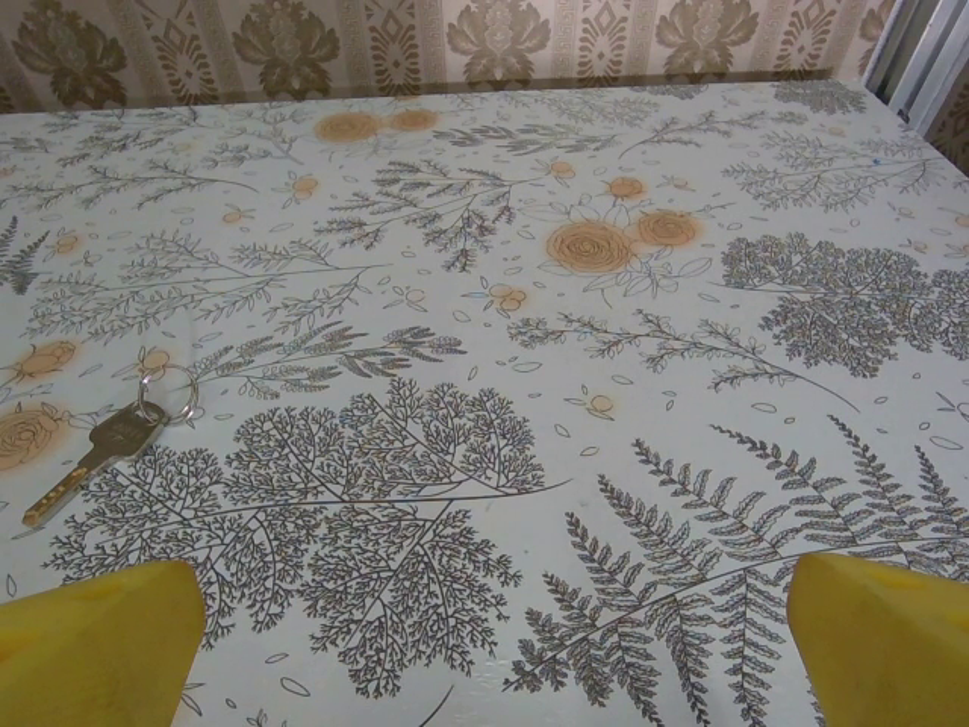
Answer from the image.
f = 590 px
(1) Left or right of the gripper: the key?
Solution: left
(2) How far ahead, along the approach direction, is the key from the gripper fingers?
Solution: 4.4 inches
